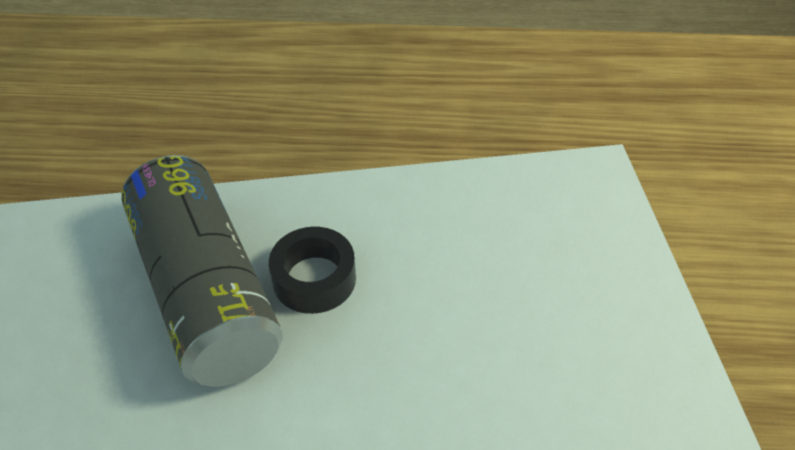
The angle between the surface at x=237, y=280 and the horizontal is 33°.
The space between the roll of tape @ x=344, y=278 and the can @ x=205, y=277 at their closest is 1 cm.
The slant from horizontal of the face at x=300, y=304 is 90°.
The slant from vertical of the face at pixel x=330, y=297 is 0°.
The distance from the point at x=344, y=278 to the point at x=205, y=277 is 8 cm.
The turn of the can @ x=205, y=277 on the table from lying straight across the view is 64°.
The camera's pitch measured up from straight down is 40°.
